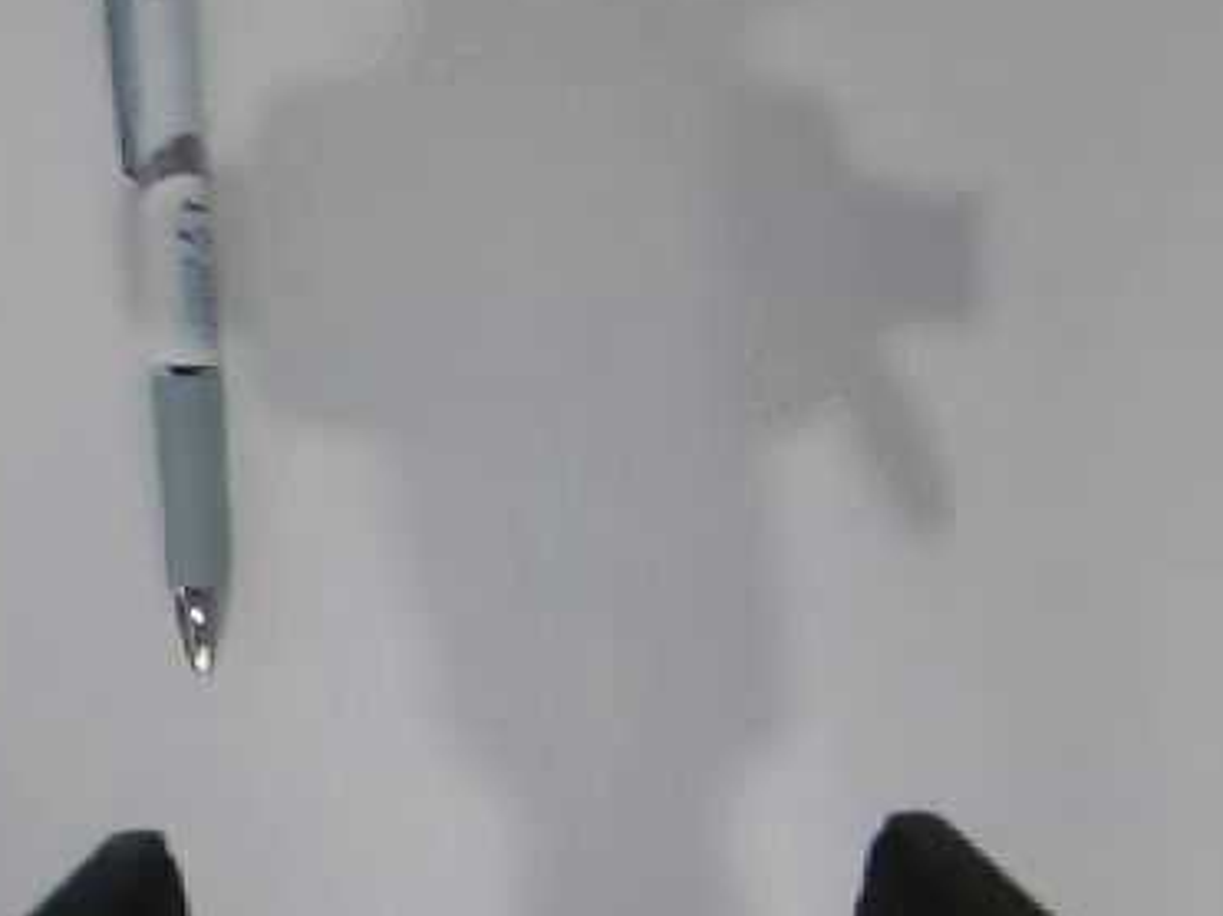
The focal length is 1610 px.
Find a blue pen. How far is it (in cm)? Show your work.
Location: (166, 271)
Edge pixels: (136, 275), (218, 269)
Apparent size = √((218 - 136)² + (275 - 269)²) = 82 px
Real size ≈ 1.5 cm
Depth = focal length · real size / apparent size = 1610 · 1.5 / 82 = 29.5 cm
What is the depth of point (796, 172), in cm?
28.0
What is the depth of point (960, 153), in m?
0.278
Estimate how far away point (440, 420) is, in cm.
28.7
